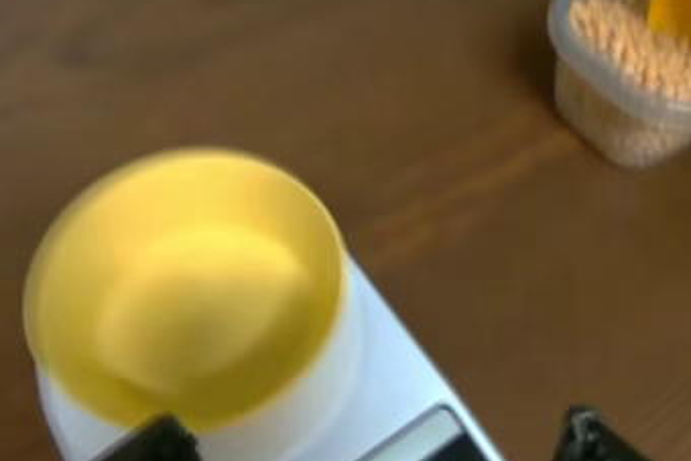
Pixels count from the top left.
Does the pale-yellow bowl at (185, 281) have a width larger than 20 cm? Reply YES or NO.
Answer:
NO
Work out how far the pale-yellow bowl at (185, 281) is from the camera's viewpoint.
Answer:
approximately 11.5 in
